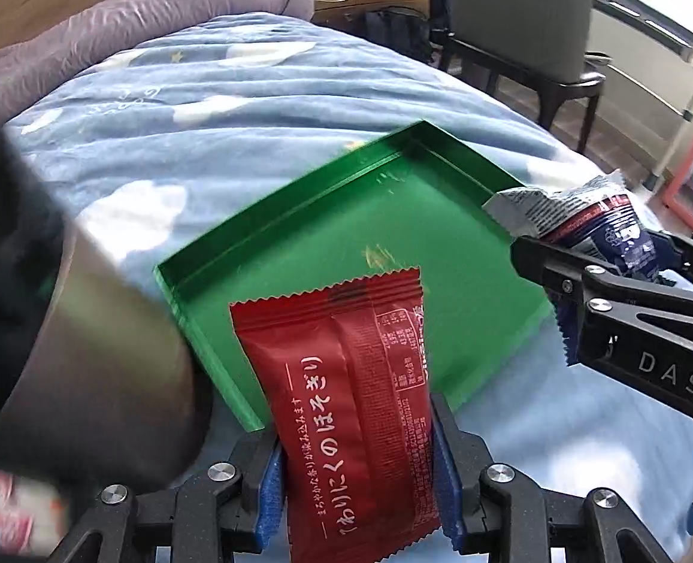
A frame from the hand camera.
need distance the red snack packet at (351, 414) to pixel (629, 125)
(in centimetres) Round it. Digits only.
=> 178
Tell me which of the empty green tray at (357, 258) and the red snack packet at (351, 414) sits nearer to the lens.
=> red snack packet
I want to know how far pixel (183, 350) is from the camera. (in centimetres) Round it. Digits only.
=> 22
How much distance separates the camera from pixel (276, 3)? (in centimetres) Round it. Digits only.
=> 89
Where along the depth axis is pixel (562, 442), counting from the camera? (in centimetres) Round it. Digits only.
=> 20
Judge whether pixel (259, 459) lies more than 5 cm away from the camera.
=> Yep
